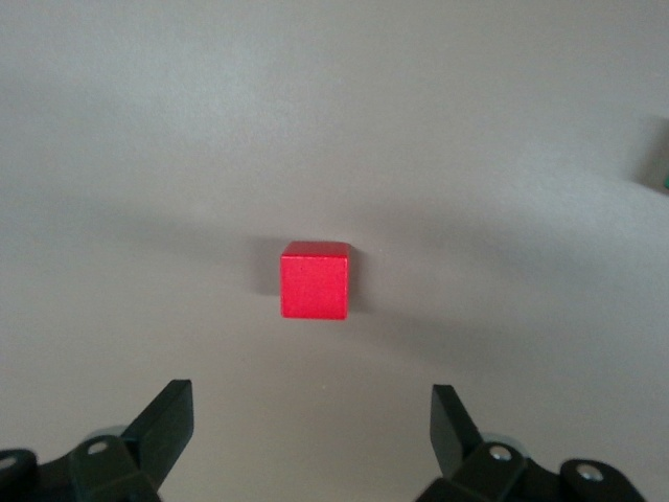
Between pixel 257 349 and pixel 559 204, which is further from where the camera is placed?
pixel 257 349

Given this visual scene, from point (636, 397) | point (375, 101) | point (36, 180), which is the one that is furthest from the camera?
point (636, 397)

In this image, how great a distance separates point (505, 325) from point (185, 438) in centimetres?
28.8

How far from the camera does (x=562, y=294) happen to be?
34.4cm

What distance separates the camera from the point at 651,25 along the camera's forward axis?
0.295 m

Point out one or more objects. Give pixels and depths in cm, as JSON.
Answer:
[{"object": "red cube", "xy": [315, 280], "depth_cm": 29.9}]

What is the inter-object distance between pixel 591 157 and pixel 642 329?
0.159 meters

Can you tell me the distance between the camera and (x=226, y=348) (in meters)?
0.368

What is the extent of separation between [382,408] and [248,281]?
170 millimetres

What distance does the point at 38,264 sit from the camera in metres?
0.355

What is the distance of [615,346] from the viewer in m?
0.354

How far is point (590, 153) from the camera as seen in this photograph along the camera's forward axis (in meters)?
0.317

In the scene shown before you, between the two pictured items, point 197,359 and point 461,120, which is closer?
point 461,120

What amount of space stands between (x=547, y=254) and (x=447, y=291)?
0.087 meters

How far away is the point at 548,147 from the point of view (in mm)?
317

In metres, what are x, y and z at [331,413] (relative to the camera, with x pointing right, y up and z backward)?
(-0.005, -0.148, -0.379)

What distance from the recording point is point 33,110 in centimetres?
32.5

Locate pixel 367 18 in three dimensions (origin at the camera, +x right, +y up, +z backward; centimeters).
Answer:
(2.2, 17.7, -30.1)
